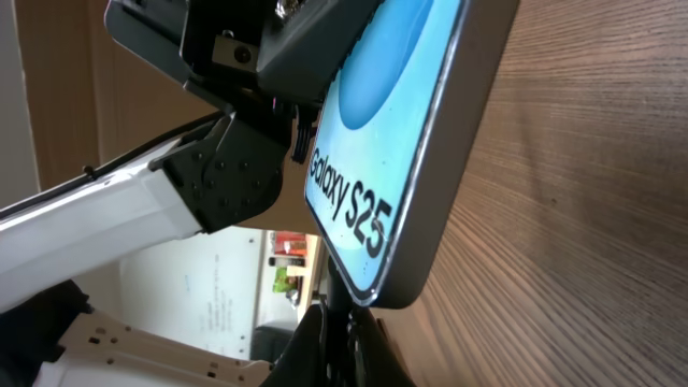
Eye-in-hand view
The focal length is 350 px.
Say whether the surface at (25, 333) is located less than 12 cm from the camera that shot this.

No

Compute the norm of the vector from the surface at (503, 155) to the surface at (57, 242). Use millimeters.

322 mm

